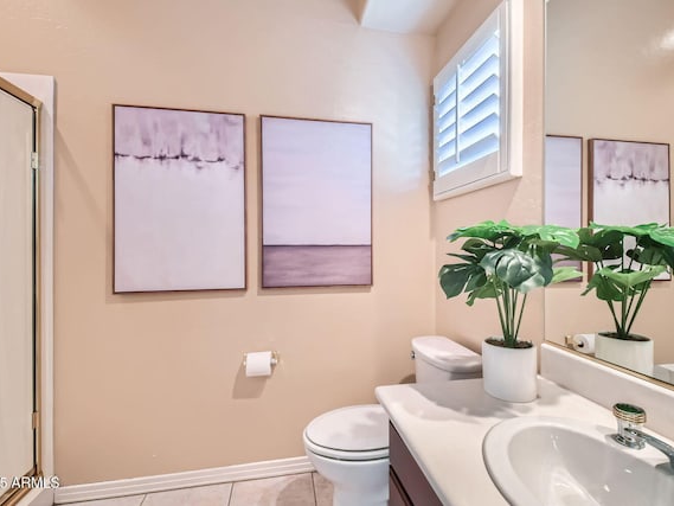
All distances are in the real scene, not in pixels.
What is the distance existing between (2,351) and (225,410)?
97 centimetres

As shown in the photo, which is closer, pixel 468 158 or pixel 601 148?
pixel 601 148

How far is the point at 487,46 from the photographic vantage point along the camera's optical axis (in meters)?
1.34

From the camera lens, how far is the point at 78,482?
5.38ft

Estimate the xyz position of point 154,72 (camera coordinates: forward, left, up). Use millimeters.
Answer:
(1679, 912, 905)

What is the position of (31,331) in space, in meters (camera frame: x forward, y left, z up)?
(1.57, 1.40, -0.36)

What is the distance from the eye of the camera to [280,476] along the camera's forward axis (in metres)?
1.75

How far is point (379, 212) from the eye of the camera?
1868 mm

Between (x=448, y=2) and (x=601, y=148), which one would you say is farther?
(x=448, y=2)

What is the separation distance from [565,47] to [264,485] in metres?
2.31

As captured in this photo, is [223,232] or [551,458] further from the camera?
[223,232]

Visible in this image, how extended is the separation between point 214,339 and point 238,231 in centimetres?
58

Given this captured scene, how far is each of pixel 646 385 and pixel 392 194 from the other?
1.36 m

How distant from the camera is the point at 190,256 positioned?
66.7 inches

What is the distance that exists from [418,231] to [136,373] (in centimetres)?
168

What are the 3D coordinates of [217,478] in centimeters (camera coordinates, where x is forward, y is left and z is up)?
(172, 62, -117)

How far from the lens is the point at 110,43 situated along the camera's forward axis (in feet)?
5.42

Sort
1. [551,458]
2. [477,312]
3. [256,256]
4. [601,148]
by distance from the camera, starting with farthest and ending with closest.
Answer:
[256,256] > [477,312] > [601,148] > [551,458]

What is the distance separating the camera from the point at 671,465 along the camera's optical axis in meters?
0.62

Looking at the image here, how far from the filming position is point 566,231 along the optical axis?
802 mm

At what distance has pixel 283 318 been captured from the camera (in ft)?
5.85

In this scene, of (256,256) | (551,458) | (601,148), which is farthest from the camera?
(256,256)

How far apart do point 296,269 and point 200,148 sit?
0.79 m
